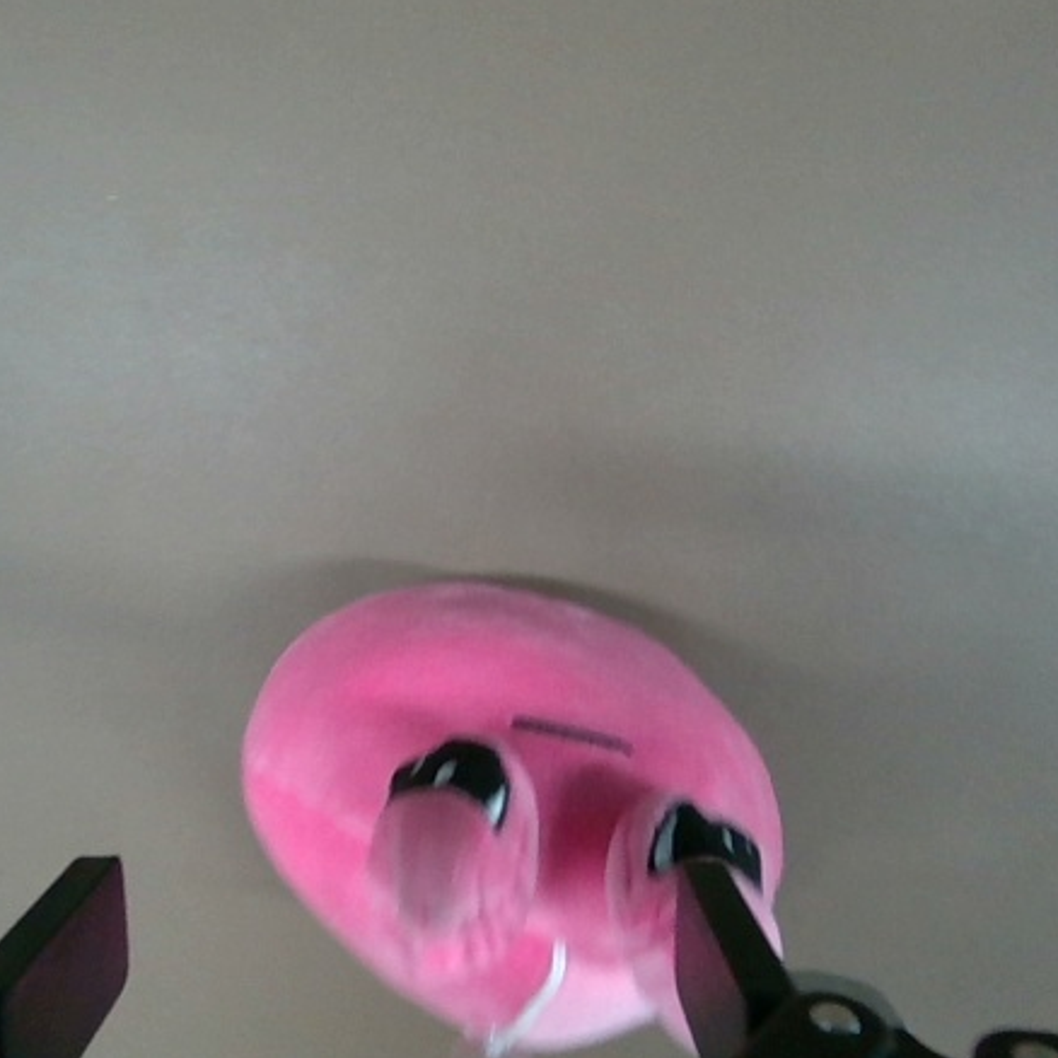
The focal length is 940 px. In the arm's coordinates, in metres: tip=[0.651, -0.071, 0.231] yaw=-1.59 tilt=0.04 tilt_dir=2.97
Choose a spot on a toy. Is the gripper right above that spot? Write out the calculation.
Toy: at (501, 771)
Spot straight below the gripper: (420, 771)
Error right in the picture ≈ 0.021 m
Error up in the picture ≈ -0.002 m
Picture right, in the arm's axes = (cos(yaw), sin(yaw)) = (cos(-1.59), sin(-1.59)) = (-0.019, -1.000)
Picture up, in the arm's axes = (-sin(yaw), cos(yaw)) = (1.000, -0.019)
Move = error right × picture right + error up × picture up = 0.021 × (-0.019, -1.000) + (-0.002) × (1.000, -0.019) = (-0.002, -0.021) m
Goal = tip + move = (0.651, -0.071) + (-0.002, -0.021) = (0.649, -0.092) m
Distance to move = √((-0.002)² + (-0.021)²) = 0.021 m
Lined up (within 0.02 m)? 0.021 ≥ 0.02, so no
